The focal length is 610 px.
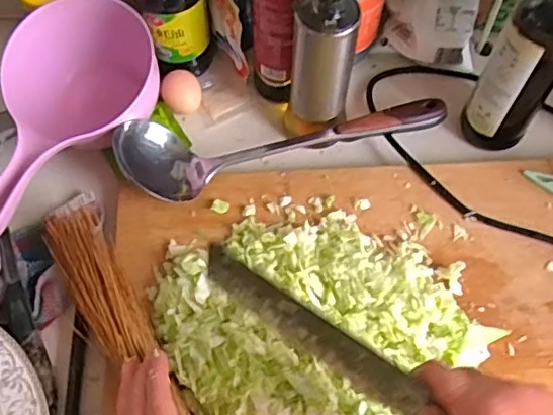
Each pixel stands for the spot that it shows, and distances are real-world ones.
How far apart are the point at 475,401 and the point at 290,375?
0.518 feet

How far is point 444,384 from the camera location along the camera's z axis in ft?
1.161

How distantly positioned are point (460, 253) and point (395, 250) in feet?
0.192

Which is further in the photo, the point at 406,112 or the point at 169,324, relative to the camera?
the point at 406,112

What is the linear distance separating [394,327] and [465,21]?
333mm

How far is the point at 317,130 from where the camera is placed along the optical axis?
61.6 cm

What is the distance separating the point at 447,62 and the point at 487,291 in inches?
10.16

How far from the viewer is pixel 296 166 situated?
63.2cm

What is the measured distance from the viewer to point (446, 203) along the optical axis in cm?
57.4

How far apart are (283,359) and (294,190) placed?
175 mm

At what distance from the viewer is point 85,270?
506mm

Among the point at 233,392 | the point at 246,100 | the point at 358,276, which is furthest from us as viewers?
the point at 246,100

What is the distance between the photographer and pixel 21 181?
0.522m

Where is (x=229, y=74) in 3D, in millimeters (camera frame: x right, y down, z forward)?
(-51, -146, 674)

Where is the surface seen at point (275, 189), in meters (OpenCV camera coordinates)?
(-0.001, -0.017, 0.580)

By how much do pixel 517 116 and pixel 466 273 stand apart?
165mm

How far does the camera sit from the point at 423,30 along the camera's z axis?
0.647 metres

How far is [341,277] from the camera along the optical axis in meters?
0.511

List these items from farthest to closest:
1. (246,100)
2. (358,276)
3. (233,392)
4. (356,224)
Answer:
(246,100) → (356,224) → (358,276) → (233,392)

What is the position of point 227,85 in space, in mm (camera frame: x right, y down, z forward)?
(-53, -133, 672)

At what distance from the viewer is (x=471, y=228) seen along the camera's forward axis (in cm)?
56.2

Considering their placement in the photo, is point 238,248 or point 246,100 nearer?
point 238,248

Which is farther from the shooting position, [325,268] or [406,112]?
[406,112]
